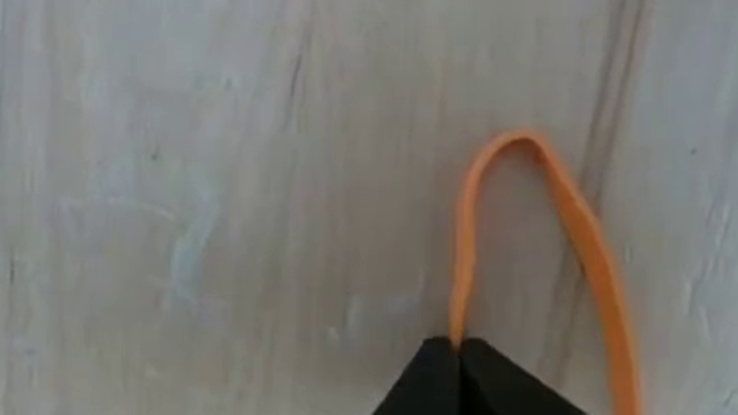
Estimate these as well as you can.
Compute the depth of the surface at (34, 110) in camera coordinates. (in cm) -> 9.4 cm.
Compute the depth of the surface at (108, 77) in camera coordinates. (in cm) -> 9.4 cm.
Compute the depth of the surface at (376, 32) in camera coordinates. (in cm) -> 9.3 cm.
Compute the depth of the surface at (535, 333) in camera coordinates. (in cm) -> 9.9 cm.
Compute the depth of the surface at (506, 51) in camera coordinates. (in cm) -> 9.4 cm.
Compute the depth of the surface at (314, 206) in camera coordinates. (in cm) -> 9.6 cm.
